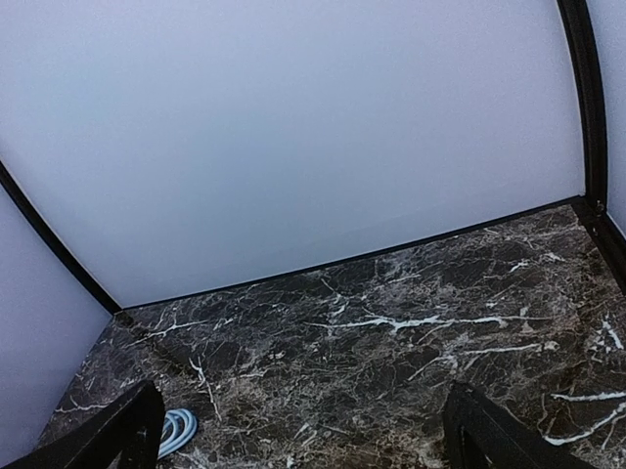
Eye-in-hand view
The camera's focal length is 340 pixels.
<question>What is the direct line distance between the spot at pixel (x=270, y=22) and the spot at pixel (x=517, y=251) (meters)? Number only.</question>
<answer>0.441</answer>
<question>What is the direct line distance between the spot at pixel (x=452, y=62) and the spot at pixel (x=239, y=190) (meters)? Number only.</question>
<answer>0.377</answer>
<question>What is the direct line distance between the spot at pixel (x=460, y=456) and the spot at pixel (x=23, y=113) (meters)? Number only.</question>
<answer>0.896</answer>
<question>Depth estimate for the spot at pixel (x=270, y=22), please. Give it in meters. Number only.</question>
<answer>0.374</answer>
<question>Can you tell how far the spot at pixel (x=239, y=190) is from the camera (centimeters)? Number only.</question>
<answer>54.4</answer>
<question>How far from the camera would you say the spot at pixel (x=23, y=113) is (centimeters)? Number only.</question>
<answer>54.4</answer>
